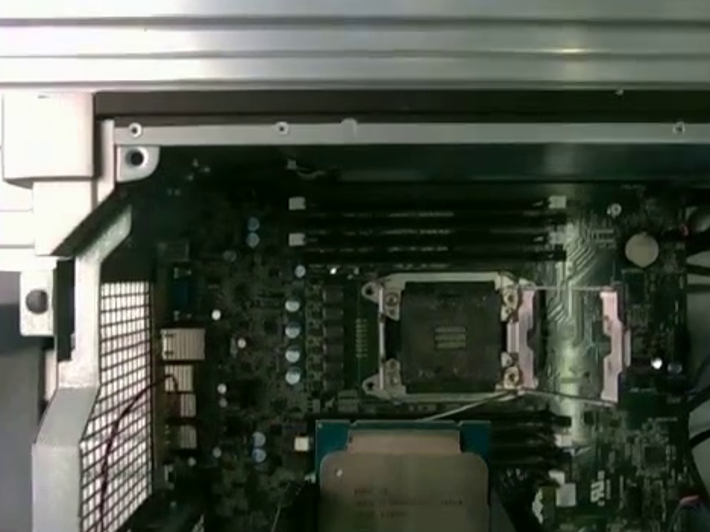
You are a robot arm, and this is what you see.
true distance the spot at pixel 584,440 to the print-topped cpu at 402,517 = 0.24 m
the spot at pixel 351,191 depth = 0.35 m
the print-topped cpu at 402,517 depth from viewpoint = 0.15 m
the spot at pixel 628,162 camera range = 0.30 m
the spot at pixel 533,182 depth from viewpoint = 0.35 m
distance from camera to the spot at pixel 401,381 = 0.35 m
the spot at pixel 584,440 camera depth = 0.35 m
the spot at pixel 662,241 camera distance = 0.35 m
